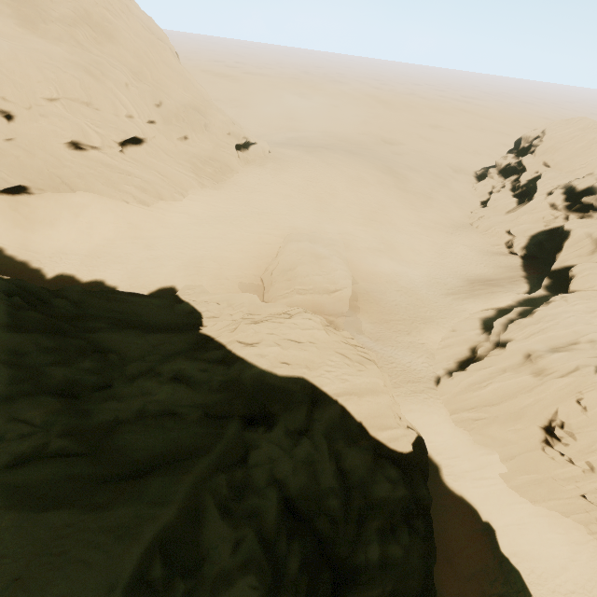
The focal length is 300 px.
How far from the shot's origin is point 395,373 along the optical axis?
1038 inches

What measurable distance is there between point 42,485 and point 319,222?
34.0m

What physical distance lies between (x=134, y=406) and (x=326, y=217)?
32.1 meters

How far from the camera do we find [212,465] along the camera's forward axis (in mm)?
9734

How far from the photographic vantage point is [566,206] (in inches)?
1687

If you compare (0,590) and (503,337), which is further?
(503,337)

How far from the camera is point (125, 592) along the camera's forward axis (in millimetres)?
6734

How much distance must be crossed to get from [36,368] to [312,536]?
37.7 ft

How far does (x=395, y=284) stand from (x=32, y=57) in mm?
41735

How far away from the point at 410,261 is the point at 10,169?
43125 millimetres

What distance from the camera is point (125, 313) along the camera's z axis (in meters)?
16.7

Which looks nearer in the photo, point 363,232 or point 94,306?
point 94,306

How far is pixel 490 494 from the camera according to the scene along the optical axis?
69.1 ft

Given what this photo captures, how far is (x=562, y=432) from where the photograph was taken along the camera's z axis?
786 inches

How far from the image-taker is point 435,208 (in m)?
49.8

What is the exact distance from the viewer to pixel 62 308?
15.4 metres

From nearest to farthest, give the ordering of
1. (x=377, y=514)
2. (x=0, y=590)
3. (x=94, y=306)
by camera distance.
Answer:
(x=0, y=590) → (x=377, y=514) → (x=94, y=306)

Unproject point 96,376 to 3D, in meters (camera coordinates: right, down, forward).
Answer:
(-8.01, 3.09, 11.84)

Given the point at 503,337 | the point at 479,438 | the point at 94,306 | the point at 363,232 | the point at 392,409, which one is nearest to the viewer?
the point at 392,409

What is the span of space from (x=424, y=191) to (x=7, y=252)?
58022 millimetres

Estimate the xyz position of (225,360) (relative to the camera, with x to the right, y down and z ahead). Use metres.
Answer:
(-3.20, 2.71, 13.05)

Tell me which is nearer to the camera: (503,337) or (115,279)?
(503,337)

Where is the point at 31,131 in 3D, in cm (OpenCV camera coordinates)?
(-2557, -1602, 2856)
